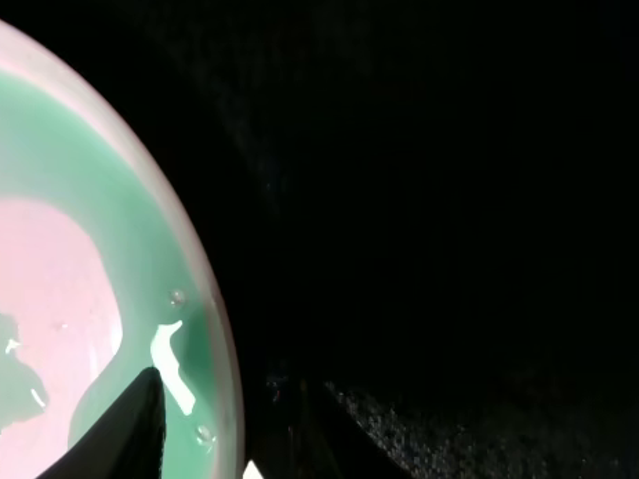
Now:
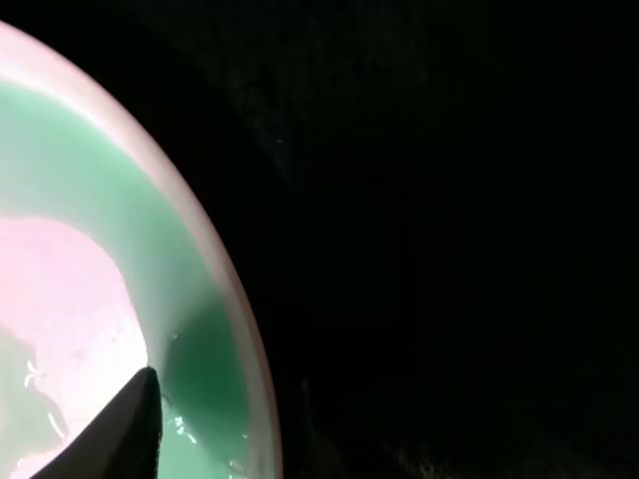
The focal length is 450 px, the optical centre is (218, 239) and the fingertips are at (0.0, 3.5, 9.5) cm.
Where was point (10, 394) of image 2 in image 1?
out of view
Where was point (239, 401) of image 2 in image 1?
[206, 367]
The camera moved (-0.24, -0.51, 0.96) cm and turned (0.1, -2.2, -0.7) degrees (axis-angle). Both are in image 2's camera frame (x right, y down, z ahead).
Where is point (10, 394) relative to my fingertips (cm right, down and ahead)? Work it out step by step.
Match in image 1: out of view, so can't triangulate
Estimated depth ~ 11.3 cm
Right of the camera = (x - centre x) * depth / focal length = (10 - 218) * 11.3 / 450 = -5.2 cm
Down from the camera = (y - centre y) * depth / focal length = (394 - 239) * 11.3 / 450 = 3.9 cm
From the fingertips = (right, down, depth) - fingertips = (-5.2, 3.9, 11.3) - (0.0, 3.5, 9.5) = (-5.2, 0.4, 1.8) cm
Would the fingertips close on that exact spot? no
